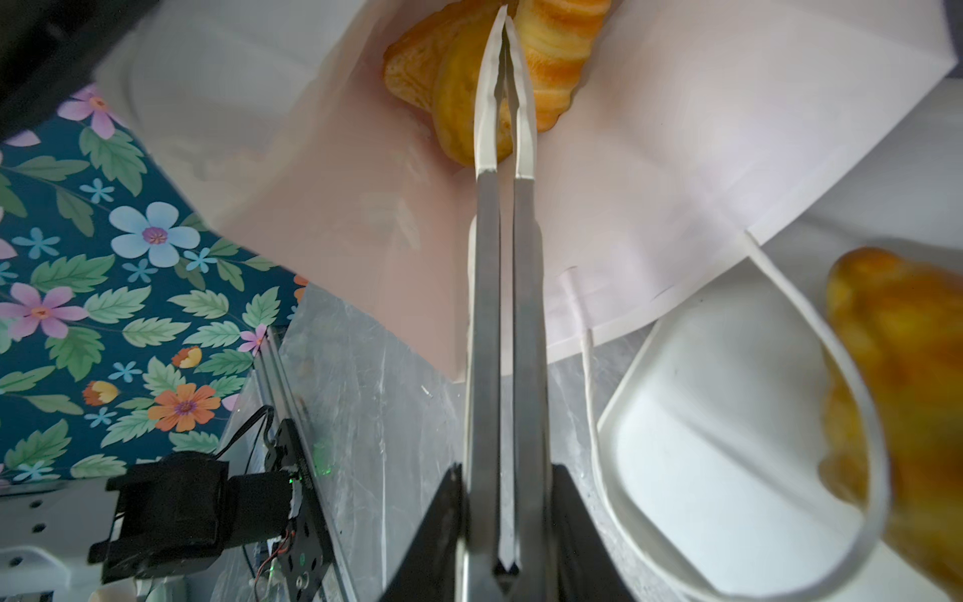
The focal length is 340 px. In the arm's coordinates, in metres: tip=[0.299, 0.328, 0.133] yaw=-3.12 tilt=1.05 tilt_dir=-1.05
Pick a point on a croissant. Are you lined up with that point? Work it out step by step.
Croissant: at (894, 299)
Where the gripper would land if lowered vertically: (639, 463)
Gap right in the picture: about 0.103 m
Gap up in the picture: about 0.049 m
Picture right, in the arm's axes = (cos(yaw), sin(yaw)) = (cos(-3.12), sin(-3.12)) = (-1.000, -0.022)
Picture up, in the arm's axes = (-sin(yaw), cos(yaw)) = (0.022, -1.000)
Move = gap right * picture right + gap up * picture up = 0.103 * (-1.000, -0.022) + 0.049 * (0.022, -1.000) = (-0.102, -0.051) m
Target = tip + move = (0.299, 0.328) + (-0.102, -0.051) = (0.197, 0.277) m
Distance to move = sqrt((-0.102)^2 + (-0.051)^2) = 0.114 m
Lined up (within 0.02 m)? 0.114 >= 0.02, so no
